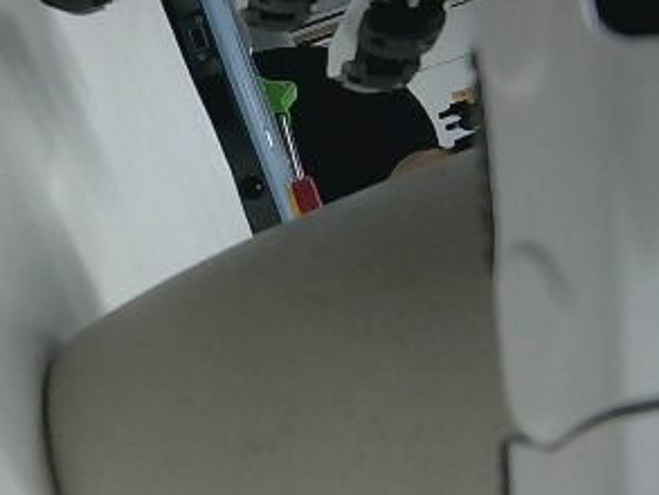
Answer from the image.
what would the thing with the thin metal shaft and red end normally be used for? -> probably turning screws, if it's a screwdriver
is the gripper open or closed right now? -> can't tell from this view
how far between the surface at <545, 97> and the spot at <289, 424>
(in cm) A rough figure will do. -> approx 9 cm
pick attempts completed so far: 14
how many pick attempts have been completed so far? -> 14 pick attempts have been completed so far.
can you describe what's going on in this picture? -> a big smooth grey-beige curved surface fills most of the lower part of the view, with pale white-grey parts on both sides. through the gap above it you can see a dark rounded shape, a light blue strip, and something with a green piece, a thin shiny shaft and a red end. some dark mechanical-looking parts poke in near the top.
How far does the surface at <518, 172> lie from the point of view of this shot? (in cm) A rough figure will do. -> 9 cm, roughly.
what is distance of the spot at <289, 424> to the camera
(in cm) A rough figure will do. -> 17 cm from the camera.
